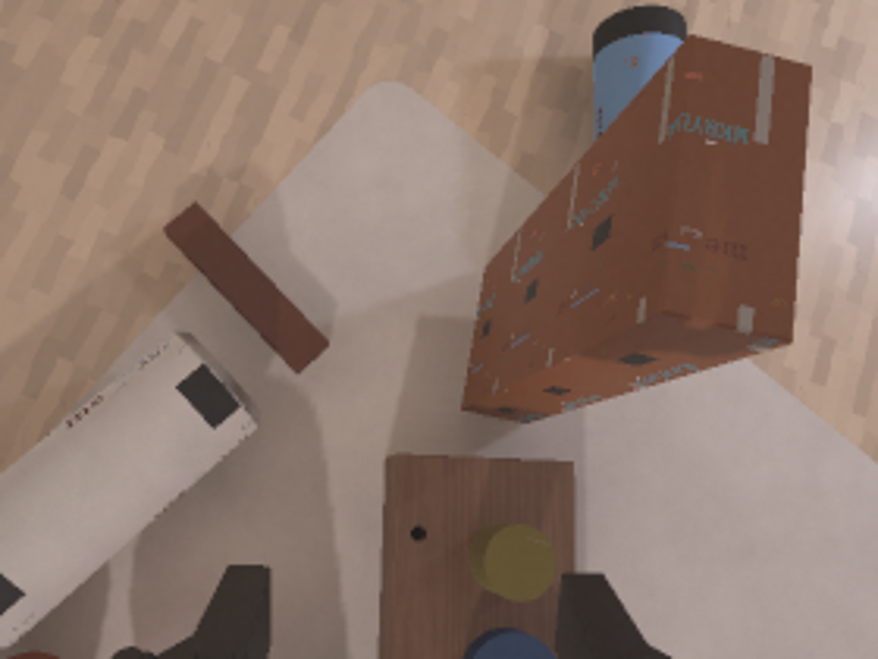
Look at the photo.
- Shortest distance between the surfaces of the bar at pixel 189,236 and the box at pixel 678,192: 2.6 inches
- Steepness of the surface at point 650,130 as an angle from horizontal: 90°
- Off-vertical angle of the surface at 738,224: 90°
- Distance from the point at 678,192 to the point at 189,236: 9.2 inches
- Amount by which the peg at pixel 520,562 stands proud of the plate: 1.1 inches
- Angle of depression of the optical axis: 73°
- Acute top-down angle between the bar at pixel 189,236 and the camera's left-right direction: 45°
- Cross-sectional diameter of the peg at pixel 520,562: 1.1 inches
